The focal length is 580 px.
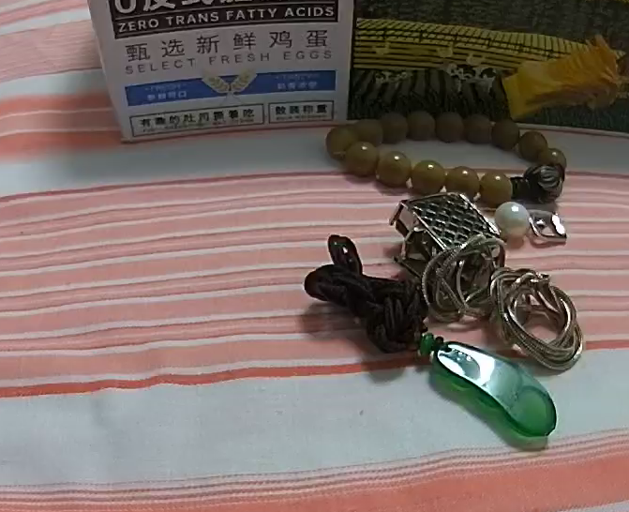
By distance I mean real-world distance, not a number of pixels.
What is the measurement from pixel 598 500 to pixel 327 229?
107 mm

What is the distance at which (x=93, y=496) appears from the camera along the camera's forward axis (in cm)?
11.0

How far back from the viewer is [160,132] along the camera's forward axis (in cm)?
21.3

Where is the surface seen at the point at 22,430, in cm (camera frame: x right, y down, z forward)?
(-7.0, 3.9, 12.0)

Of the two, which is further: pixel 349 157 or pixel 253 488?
pixel 349 157

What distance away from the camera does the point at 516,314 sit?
14.4cm

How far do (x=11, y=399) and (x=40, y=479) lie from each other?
0.084 ft

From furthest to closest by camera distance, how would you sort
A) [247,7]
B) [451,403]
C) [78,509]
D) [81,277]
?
[247,7] > [81,277] > [451,403] > [78,509]

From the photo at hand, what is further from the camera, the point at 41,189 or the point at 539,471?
the point at 41,189

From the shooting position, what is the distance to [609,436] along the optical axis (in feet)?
0.41

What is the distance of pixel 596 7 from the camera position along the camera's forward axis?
0.625ft

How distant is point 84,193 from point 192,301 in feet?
0.22

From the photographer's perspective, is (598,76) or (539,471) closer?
(539,471)

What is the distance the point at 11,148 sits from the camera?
213 mm

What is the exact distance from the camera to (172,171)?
0.648 feet

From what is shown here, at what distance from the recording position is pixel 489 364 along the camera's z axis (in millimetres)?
134

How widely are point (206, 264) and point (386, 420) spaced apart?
6.8 cm

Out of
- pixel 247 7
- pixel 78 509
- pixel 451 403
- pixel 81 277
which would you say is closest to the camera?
pixel 78 509

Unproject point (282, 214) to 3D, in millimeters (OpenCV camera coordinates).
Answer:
(-10, -13, 179)

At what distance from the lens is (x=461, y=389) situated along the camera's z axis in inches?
5.23

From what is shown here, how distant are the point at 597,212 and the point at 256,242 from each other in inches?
4.72

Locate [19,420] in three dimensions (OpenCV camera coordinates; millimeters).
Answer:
(-72, 37, 123)
